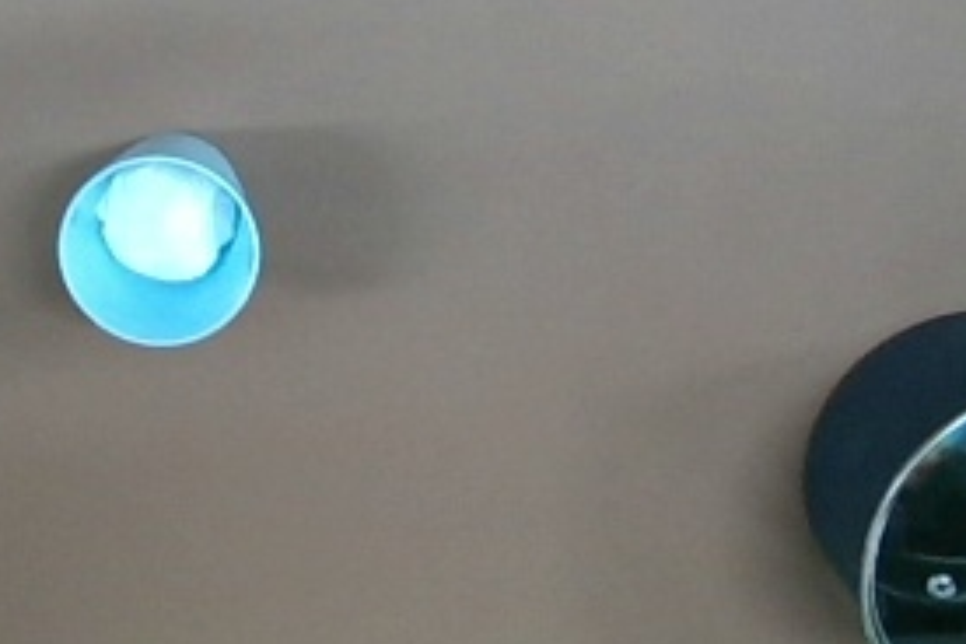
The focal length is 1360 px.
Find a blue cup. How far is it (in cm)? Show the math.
Position in the image: (138, 306)
Edges: (91, 318), (237, 172)
Size in pixels = √((237 − 91)² + (318 − 172)²) = 206 px
Real size ≈ 8.6 cm
Distance from the camera = focal length × real size / size in pixels = 1360 × 8.6 / 206 = 56.8 cm
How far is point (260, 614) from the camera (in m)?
0.657
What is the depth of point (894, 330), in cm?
61.7
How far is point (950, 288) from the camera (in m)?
0.611
